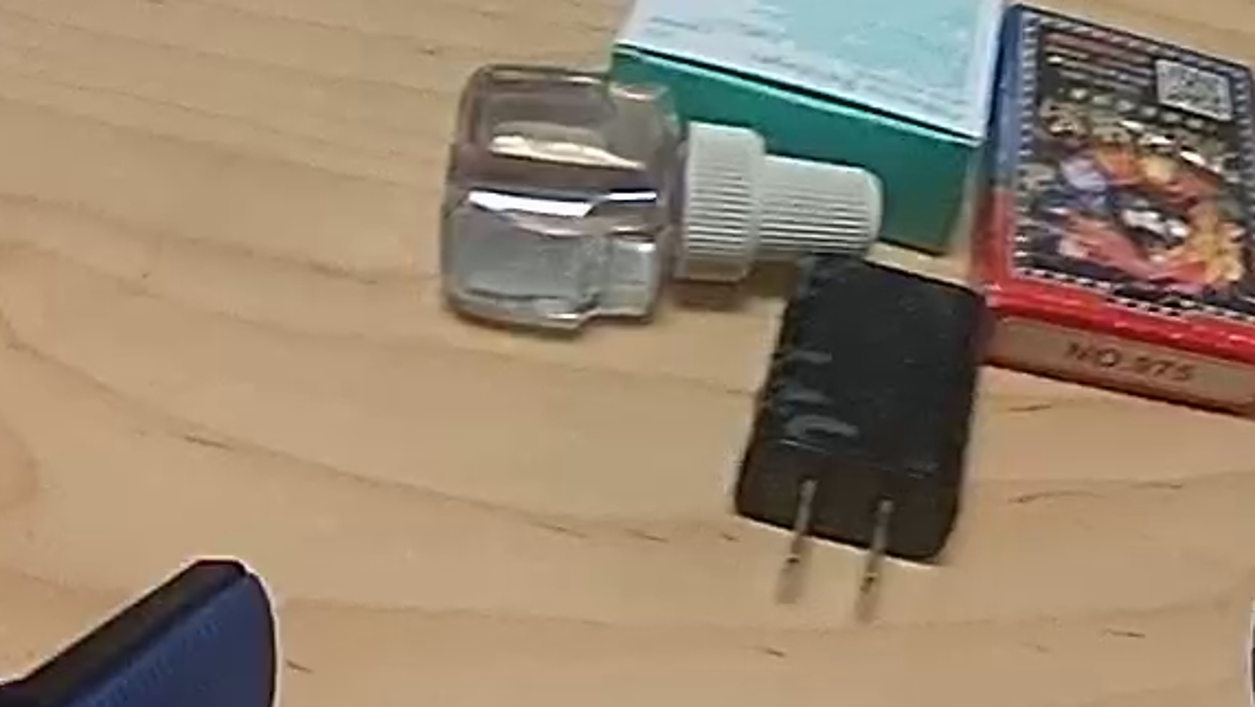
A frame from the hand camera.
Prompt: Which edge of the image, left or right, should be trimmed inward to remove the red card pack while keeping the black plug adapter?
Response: Right.

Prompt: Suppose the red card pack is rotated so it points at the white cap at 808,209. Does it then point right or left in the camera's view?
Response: Left.

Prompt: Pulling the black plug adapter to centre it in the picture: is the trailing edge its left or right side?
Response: Right.

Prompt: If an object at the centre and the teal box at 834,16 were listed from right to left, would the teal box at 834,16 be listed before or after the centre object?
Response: Before.

